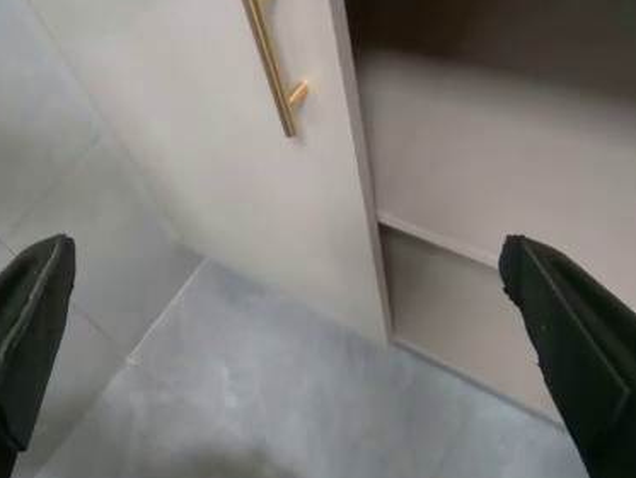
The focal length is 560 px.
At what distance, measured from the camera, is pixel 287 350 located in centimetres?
97.3

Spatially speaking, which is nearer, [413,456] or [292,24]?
[292,24]

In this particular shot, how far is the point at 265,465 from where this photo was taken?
87.5 centimetres

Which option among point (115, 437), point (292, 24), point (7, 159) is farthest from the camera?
point (115, 437)

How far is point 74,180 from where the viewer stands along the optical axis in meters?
0.784

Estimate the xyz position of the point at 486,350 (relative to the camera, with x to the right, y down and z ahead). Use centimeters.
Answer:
(23.8, 16.1, 82.5)

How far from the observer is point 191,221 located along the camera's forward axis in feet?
2.963

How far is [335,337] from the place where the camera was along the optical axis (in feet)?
3.199

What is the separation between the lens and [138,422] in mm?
950

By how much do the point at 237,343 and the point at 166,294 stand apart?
0.177 metres

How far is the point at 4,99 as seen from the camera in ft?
2.160

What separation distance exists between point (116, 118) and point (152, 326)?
1.474 feet

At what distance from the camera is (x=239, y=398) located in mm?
941

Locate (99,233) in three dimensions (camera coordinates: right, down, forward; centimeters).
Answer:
(-34.9, -1.0, 85.9)

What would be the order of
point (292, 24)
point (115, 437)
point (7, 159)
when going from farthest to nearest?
point (115, 437) → point (7, 159) → point (292, 24)

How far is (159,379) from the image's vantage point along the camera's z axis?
3.237 feet

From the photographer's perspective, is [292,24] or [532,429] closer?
[292,24]

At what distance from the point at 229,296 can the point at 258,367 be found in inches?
6.22

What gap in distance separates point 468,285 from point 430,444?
0.247 m

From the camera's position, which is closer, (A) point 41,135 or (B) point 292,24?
(B) point 292,24

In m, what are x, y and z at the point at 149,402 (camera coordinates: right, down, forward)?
(-0.305, 0.294, 0.968)

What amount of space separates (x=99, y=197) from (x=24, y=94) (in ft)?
0.653
